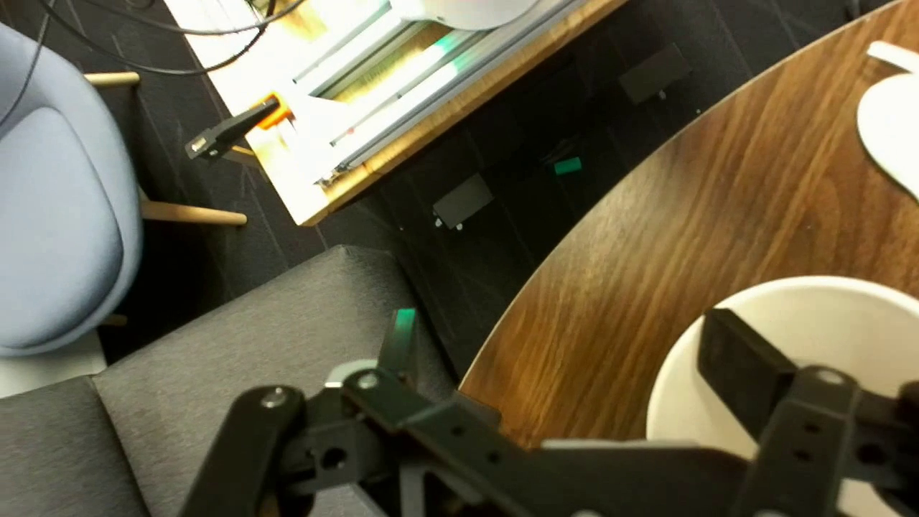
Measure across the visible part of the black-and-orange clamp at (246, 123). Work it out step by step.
Physical span: about 10.7 cm
Endpoints: (188, 157), (283, 102)
Apparent span = sqrt((283 - 188)^2 + (157 - 102)^2) = 110 px
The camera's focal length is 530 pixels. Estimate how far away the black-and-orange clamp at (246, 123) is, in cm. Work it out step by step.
Depth = focal length * physical span / apparent span = 530 * 10.7 / 110 = 51.6 cm
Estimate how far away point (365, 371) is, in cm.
11.9
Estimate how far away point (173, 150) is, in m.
1.43
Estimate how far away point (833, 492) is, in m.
0.07
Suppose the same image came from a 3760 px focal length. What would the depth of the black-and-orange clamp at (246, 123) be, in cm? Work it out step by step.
Depth = focal length * physical span / apparent span = 3760 * 10.7 / 110 = 365.7 cm
